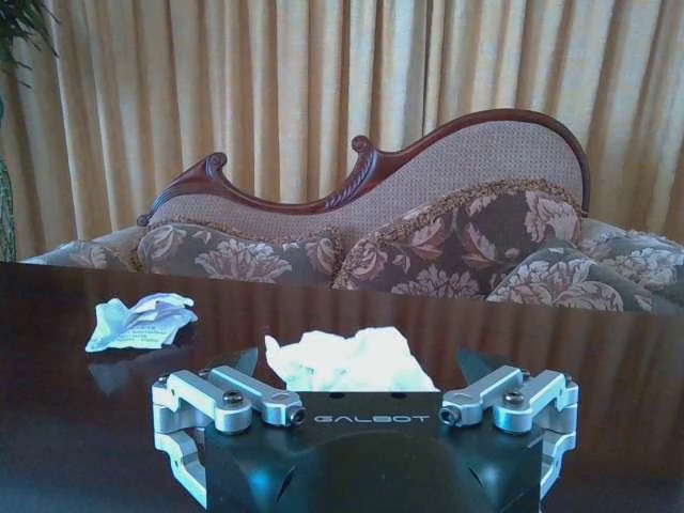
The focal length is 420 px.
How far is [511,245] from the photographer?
48.12 inches

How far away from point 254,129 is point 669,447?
2.10 m

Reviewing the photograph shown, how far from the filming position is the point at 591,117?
1.87m

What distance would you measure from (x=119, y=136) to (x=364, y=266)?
66.00 inches

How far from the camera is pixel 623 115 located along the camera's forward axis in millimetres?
1864

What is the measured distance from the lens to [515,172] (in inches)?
54.83

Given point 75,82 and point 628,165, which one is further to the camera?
point 75,82

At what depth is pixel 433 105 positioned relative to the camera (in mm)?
1949

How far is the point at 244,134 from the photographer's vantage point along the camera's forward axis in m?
2.12

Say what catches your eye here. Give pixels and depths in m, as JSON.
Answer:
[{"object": "wad", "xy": [352, 362], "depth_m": 0.229}]

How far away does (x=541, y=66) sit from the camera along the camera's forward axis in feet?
6.12

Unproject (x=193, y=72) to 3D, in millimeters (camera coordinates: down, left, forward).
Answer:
(-928, 710, 2065)

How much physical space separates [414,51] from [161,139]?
1345 mm

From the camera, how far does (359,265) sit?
1.32m

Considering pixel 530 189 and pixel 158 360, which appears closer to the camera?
pixel 158 360

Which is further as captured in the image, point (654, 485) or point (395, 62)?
point (395, 62)

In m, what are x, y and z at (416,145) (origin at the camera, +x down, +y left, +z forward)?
(-0.411, -0.290, 1.522)

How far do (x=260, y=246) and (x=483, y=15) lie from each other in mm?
1462
